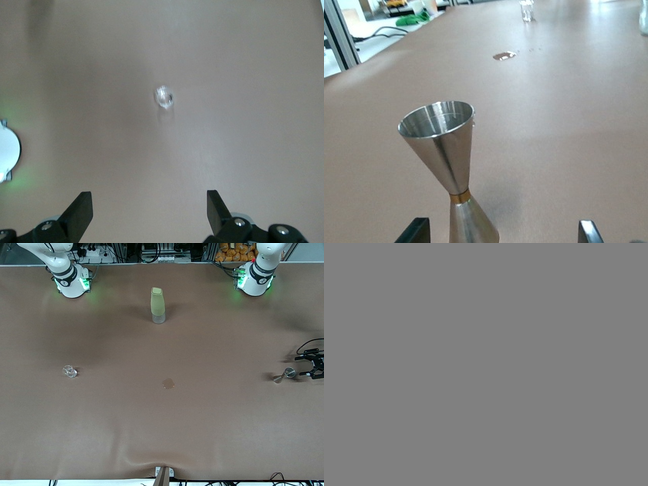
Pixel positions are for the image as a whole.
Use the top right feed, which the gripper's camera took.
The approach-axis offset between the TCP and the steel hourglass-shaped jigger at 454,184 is 0.039 m.
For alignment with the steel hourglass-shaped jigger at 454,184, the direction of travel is left.
